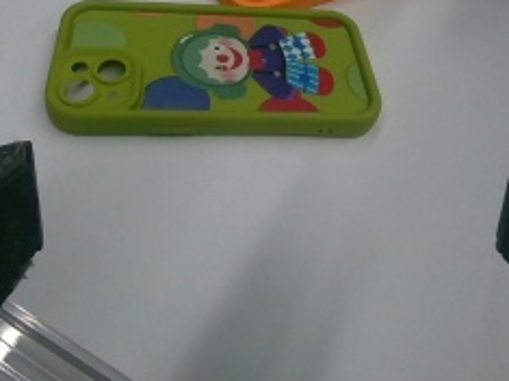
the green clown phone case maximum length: 15 cm
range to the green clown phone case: 21 cm
